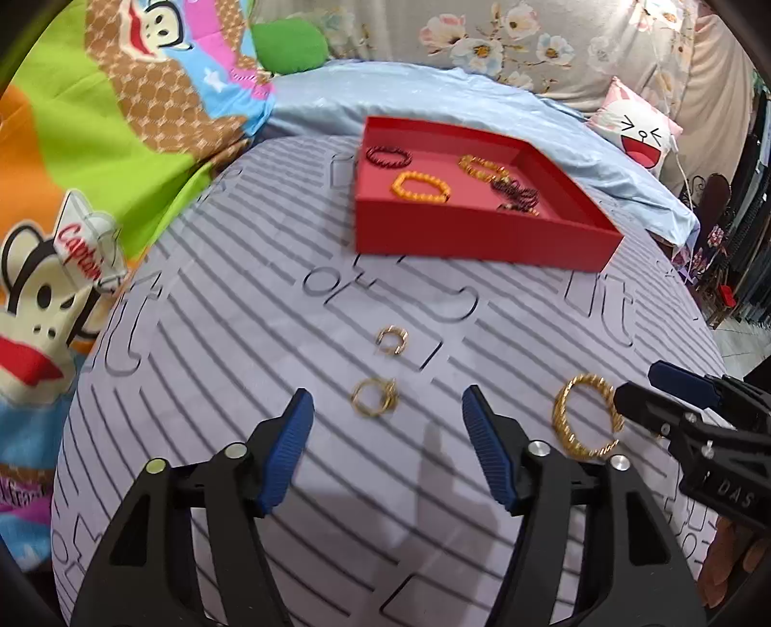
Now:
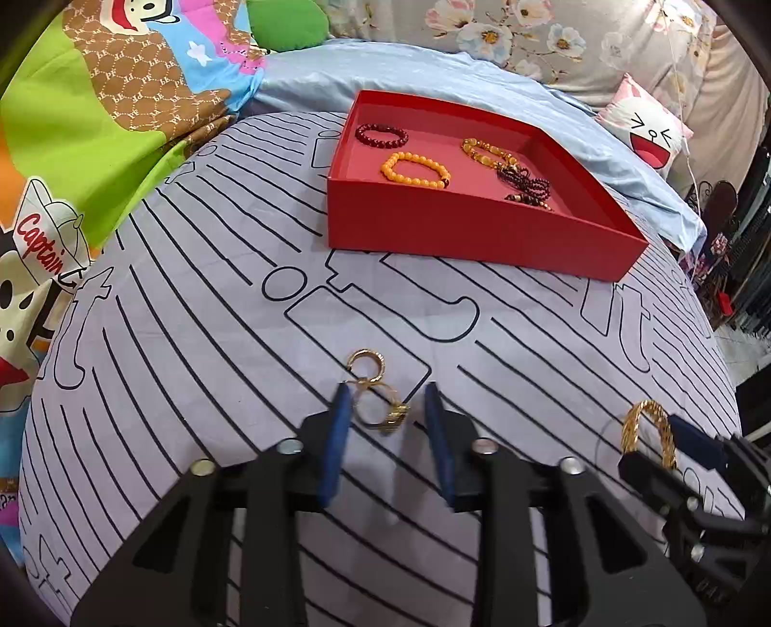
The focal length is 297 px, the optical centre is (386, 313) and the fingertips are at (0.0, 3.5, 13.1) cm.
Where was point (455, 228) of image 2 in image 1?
[456, 234]
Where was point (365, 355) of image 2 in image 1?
[391, 332]
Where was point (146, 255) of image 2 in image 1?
[192, 262]
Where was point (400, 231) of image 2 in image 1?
[412, 238]
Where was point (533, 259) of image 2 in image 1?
[524, 256]
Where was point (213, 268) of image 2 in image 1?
[259, 271]
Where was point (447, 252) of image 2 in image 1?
[451, 254]
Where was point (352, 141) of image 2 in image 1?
[364, 162]
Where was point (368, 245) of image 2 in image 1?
[387, 250]
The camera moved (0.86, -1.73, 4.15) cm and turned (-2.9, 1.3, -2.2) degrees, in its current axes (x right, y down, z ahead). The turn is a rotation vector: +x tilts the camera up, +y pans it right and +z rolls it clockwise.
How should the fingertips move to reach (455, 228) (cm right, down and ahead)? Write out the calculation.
Same point in image 1: (456, 234)
Lens distortion: small
Without the rotation = (456, 234) rotated by (2.9, -1.3, 2.2) degrees = (453, 221)
Shift in y = 221 - 228 = -7 px, too small to triangulate
Estimated depth ≈ 16.2 cm
Right of the camera ≈ 4.0 cm
Down from the camera ≈ -4.9 cm
Offset = (right, down, depth) - fingertips = (4.0, -4.9, 16.2) - (0.0, 3.5, 13.1) = (4.0, -8.4, 3.1) cm
Between the fingers? no
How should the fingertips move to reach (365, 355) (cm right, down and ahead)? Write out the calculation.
Same point in image 1: (391, 332)
Lens distortion: small
Without the rotation = (391, 332) rotated by (2.9, -1.3, 2.2) degrees = (384, 317)
Shift in y = 317 - 355 = -38 px
Pixels from centre = 317 - 313 = 4 px
Depth = (focal length × move down - pixels from centre × move ahead) / shift = (297 × (-1.73) - 4 × 4.15) / (-38) = (-513.81 - 16.6) / (-38) = -530.41 / (-38) = 14.0 cm
Right of the camera = (x - centre x) × depth / focal length = (365 - 386) × 14.0 / 297 = -1.0 cm
Down from the camera = (y - centre y) × depth / focal length = (355 - 313) × 14.0 / 297 = 2.0 cm
Offset = (right, down, depth) - fingertips = (-1.0, 2.0, 14.0) - (0.0, 3.5, 13.1) = (-1.0, -1.5, 0.9) cm
Between the fingers? maybe
